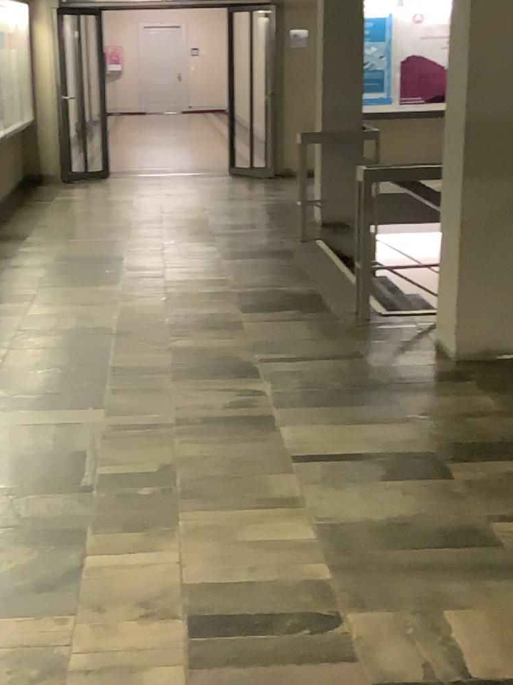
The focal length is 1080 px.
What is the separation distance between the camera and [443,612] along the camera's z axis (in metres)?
3.07

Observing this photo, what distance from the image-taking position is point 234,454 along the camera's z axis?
4.27 m

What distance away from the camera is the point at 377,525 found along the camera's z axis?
11.9ft

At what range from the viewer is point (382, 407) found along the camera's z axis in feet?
15.8

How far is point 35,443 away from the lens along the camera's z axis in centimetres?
437

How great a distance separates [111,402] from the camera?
4846 mm

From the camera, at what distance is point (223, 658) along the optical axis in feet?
9.29

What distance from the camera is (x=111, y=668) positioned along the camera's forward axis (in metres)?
2.78

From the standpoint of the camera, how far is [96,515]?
3.72 meters
